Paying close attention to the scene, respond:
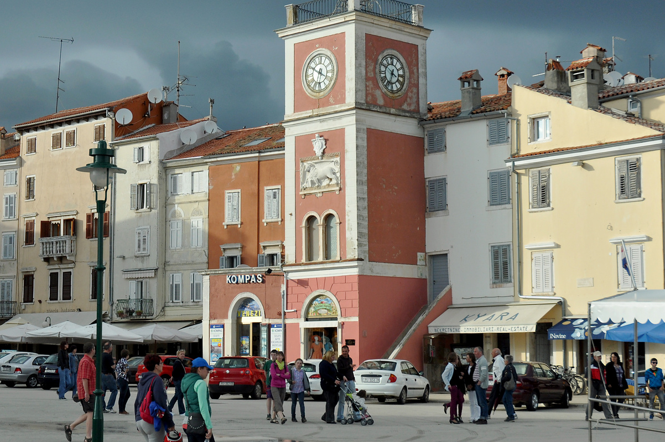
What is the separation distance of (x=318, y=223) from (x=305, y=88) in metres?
5.77

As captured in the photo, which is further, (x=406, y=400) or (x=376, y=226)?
(x=376, y=226)

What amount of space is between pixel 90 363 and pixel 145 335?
94.3 feet

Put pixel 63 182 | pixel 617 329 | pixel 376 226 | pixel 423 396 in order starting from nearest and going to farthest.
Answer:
pixel 617 329, pixel 423 396, pixel 376 226, pixel 63 182

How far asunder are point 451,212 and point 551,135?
5464 mm

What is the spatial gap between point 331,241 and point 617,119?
40.6 ft

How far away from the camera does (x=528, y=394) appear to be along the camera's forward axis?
32.1 meters

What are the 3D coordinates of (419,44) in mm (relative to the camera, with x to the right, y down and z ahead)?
(3715, -7513, 47249)

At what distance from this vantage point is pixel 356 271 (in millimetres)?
43248

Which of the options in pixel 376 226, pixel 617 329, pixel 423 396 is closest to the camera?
pixel 617 329

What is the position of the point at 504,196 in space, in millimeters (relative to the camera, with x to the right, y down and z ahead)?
(6646, -953, 42957)

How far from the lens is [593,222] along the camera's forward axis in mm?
39895

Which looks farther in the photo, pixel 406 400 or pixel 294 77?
pixel 294 77

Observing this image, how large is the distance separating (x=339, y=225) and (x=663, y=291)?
29.6 metres

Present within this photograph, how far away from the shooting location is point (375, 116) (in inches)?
1750

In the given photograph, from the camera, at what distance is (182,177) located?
55202mm

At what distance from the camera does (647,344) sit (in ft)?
122

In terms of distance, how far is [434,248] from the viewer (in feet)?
149

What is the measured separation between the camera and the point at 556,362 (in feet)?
132

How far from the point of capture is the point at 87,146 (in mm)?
58765

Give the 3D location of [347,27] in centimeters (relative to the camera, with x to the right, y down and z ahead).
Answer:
(59, -781, 4475)

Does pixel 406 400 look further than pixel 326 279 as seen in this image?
No

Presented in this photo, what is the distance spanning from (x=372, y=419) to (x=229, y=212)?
28.6 metres
